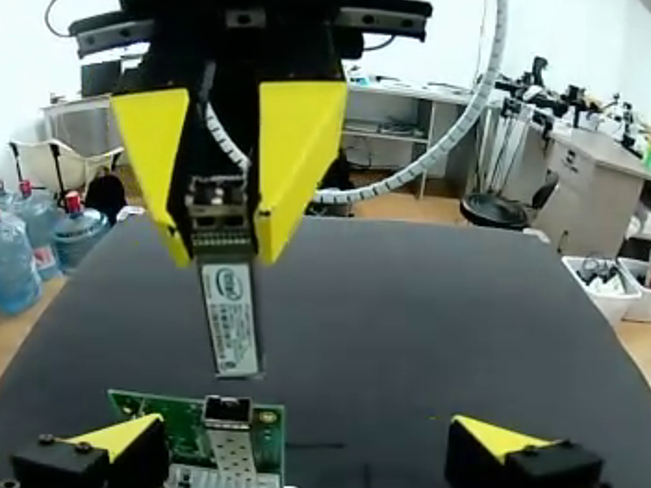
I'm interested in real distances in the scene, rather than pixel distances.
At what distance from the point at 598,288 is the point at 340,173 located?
4.829ft

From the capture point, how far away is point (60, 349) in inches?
12.27

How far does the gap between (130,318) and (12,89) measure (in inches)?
92.72

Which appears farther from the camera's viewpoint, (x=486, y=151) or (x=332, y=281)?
(x=486, y=151)

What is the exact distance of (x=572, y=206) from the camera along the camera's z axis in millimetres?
1617

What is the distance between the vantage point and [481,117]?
2332 mm

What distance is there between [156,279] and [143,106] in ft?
1.14

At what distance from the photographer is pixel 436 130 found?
2.50 metres

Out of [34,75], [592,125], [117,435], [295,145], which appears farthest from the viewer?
[592,125]

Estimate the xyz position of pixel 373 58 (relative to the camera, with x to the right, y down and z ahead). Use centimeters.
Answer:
(34.7, -130.8, 251.3)

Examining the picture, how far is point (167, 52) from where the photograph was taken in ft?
0.42

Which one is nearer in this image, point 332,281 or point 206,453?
point 206,453

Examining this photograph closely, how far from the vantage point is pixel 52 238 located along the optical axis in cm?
127.2

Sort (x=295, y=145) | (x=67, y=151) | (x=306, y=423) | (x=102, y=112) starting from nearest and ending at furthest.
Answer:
1. (x=295, y=145)
2. (x=306, y=423)
3. (x=67, y=151)
4. (x=102, y=112)

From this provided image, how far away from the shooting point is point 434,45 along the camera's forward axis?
244.5 centimetres

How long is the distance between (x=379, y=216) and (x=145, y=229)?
6.412ft

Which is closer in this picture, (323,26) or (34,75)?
(323,26)

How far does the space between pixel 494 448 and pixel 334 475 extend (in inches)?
7.97

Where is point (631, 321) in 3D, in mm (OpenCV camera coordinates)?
(1644, 366, 1579)

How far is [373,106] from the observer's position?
2.58 metres

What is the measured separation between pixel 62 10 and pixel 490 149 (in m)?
3.10

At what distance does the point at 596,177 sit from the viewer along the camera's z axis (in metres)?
1.49

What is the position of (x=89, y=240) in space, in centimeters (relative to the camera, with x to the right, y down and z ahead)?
(-90.5, -3.1, 131.0)
